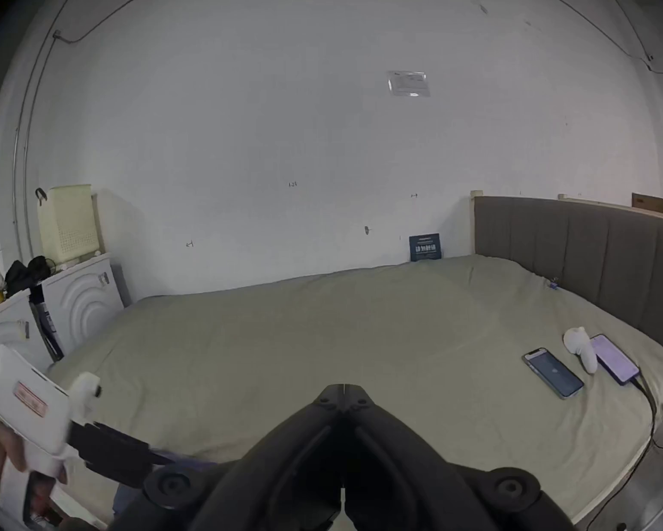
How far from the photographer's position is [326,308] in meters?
0.796

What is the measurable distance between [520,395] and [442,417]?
15.6 centimetres

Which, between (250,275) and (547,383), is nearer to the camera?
(547,383)

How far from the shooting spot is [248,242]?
123.3 cm

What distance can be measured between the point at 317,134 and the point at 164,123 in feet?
2.997

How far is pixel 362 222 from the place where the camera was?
1221 mm

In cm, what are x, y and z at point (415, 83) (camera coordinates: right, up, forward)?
(43.2, 99.7, 103.7)

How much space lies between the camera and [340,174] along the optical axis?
1163mm

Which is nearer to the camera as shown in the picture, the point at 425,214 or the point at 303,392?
the point at 303,392

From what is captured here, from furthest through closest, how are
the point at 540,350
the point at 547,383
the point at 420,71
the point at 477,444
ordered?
the point at 420,71 → the point at 540,350 → the point at 547,383 → the point at 477,444

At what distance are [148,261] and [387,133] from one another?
1.554 m

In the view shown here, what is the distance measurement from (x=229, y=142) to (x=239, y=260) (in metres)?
0.632

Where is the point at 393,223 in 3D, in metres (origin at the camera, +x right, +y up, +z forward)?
(0.318, 0.222, 1.223)

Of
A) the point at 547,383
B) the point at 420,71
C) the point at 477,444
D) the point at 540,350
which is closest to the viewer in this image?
the point at 477,444

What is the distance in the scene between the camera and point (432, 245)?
1.250 m

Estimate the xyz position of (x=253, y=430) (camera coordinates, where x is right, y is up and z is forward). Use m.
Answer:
(-0.137, -0.276, 0.339)

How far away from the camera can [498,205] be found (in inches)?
35.58

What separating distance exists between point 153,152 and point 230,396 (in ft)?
4.643

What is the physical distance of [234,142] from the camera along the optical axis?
110.7cm

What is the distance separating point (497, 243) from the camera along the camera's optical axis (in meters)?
0.934

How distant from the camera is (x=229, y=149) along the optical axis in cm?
111.4

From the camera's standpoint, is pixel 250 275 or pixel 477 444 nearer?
pixel 477 444

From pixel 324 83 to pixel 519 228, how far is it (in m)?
1.138
